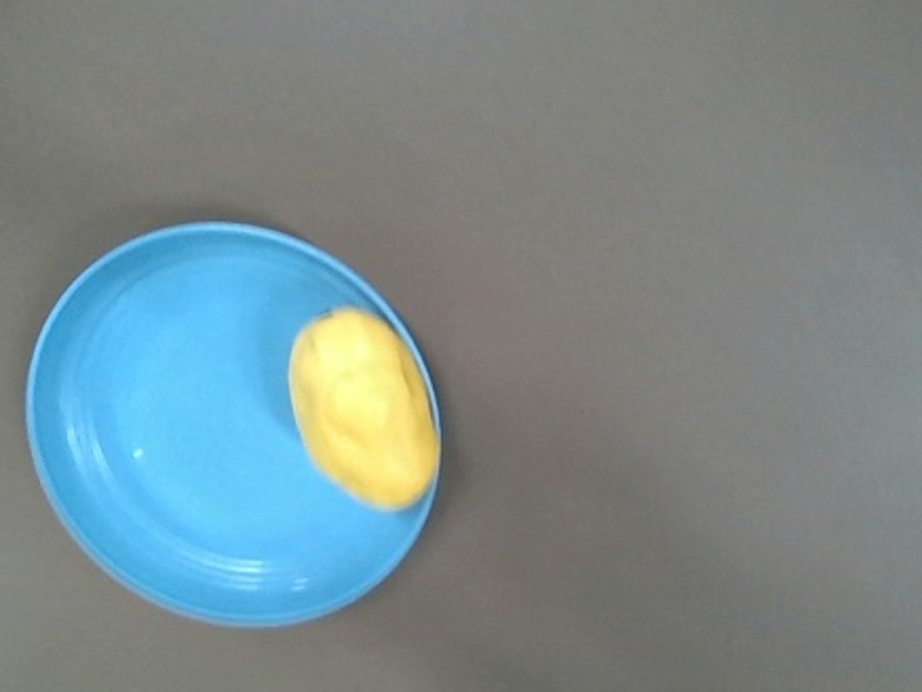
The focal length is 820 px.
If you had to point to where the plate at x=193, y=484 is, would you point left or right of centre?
left
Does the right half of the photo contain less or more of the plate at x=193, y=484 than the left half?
less
